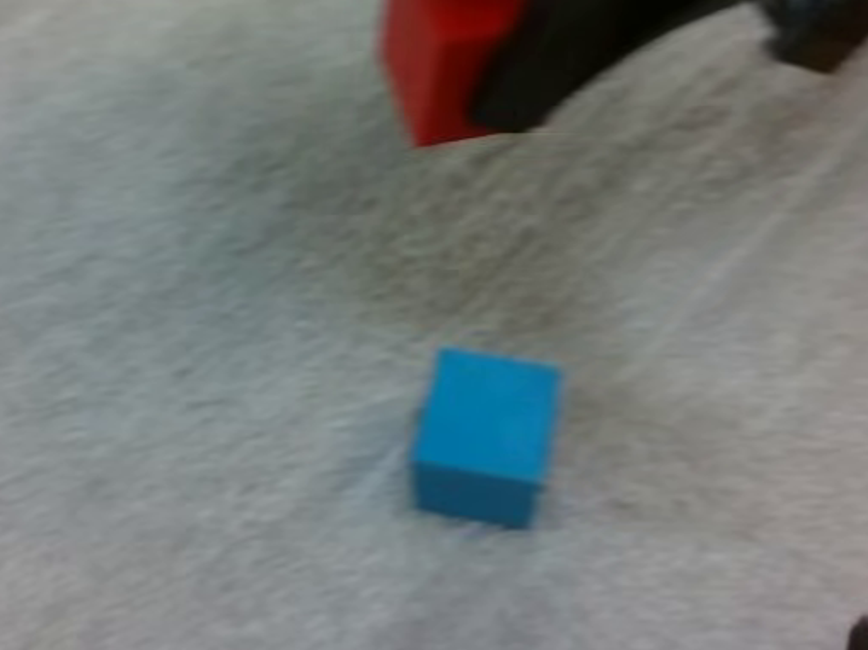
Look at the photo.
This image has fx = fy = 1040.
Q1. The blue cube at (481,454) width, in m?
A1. 0.036 m

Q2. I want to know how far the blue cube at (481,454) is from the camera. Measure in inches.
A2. 11.2 in

